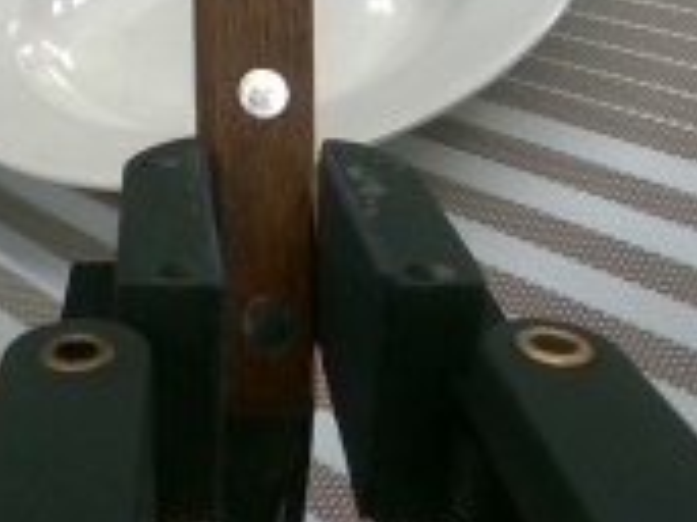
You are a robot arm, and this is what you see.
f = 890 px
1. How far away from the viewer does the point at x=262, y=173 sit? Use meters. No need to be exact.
Approximately 0.10 m
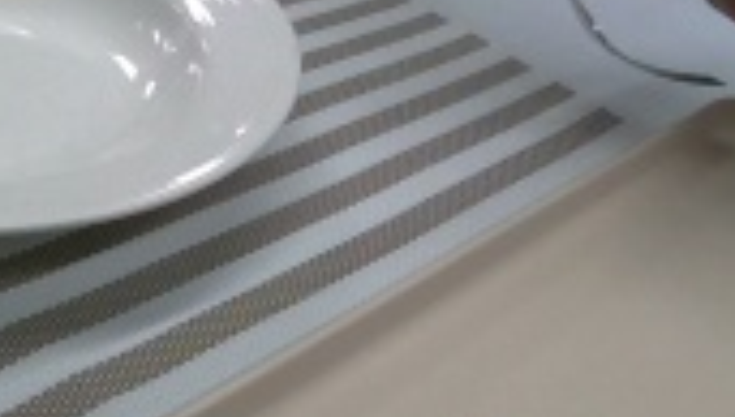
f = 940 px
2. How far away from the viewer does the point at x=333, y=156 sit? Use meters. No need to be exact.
Approximately 0.32 m
